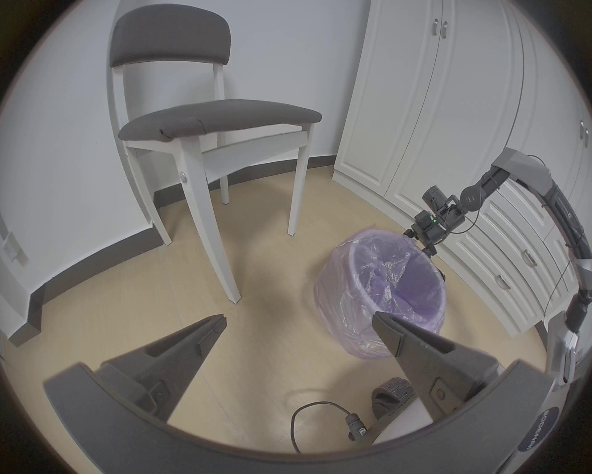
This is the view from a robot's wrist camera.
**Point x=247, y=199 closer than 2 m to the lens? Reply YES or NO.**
YES

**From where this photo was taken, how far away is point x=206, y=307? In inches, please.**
about 15.4 in

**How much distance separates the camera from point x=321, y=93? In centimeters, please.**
about 77.8 cm

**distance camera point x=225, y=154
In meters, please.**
about 0.186 m

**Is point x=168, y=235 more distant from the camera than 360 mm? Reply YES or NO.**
YES

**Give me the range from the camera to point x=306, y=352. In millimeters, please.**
about 352 mm

